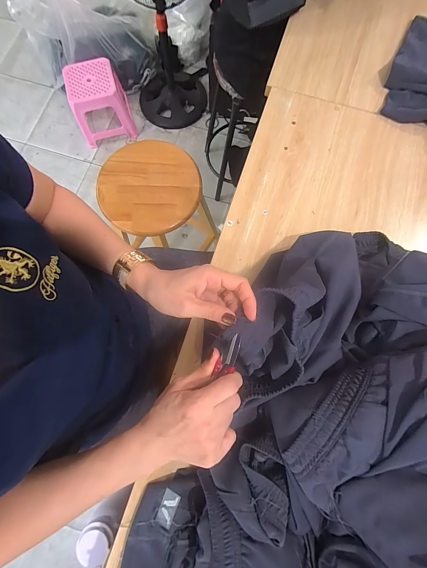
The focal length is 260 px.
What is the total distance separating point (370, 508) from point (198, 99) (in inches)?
67.78

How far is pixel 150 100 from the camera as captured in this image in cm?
143.2

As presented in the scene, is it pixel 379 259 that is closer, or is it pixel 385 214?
pixel 379 259

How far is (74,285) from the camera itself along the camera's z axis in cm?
24.8

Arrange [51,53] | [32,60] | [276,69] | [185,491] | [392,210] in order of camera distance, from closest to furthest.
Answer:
[185,491]
[392,210]
[276,69]
[51,53]
[32,60]

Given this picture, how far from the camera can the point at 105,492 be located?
27.3 cm

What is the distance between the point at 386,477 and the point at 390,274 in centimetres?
27.2

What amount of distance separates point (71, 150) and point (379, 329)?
1.648 metres

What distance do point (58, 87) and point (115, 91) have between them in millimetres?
435

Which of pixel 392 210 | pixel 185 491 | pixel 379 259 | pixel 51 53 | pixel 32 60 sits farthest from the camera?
pixel 32 60

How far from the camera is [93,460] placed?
0.902 feet

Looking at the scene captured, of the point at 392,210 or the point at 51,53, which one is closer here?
the point at 392,210

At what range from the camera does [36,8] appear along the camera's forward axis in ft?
3.659

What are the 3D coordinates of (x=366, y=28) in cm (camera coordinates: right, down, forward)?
(35.1, -58.9, 60.3)

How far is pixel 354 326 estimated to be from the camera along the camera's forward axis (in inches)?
16.40

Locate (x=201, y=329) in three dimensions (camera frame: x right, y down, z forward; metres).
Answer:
(-0.022, 0.082, 0.473)

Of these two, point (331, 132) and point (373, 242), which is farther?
point (331, 132)

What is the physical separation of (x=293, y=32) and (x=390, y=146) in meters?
0.364

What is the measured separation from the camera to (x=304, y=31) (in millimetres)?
618

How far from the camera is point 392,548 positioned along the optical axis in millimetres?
292

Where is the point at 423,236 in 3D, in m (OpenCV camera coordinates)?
(0.408, -0.093, 0.516)

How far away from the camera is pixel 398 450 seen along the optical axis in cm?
30.6

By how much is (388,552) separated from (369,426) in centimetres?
12.7
